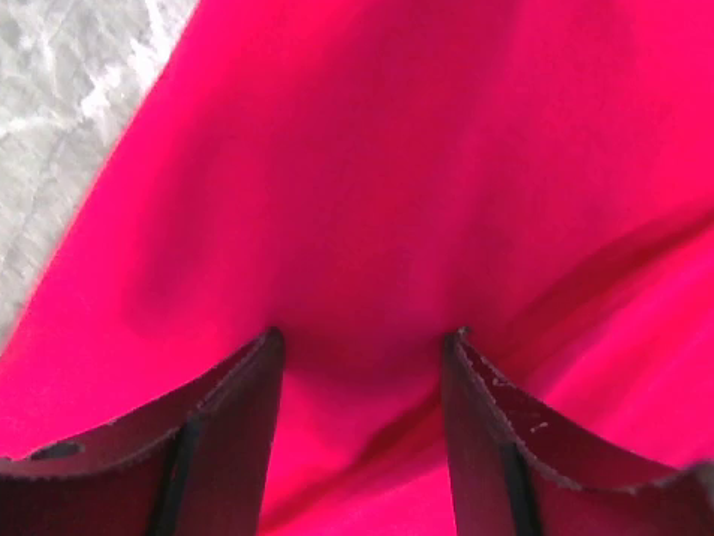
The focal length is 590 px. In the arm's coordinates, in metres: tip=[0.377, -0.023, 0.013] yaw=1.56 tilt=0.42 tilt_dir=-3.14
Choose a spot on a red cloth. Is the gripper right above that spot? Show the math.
Red cloth: pixel (505, 136)
Spot straight below the gripper: (359, 345)
Gap right in the picture: about 0.030 m
Gap up in the picture: about 0.054 m
Picture right, in the arm's axes = (cos(yaw), sin(yaw)) = (cos(1.56), sin(1.56)) = (0.011, 1.000)
Picture up, in the arm's axes = (-sin(yaw), cos(yaw)) = (-1.000, 0.011)
Move = gap right * picture right + gap up * picture up = 0.030 * (0.011, 1.000) + 0.054 * (-1.000, 0.011) = (-0.054, 0.031) m
Goal = tip + move = (0.377, -0.023) + (-0.054, 0.031) = (0.323, 0.008) m
Distance to move = sqrt((-0.054)^2 + 0.031^2) = 0.062 m
Lined up (within 0.02 m)? 0.062 >= 0.02, so no
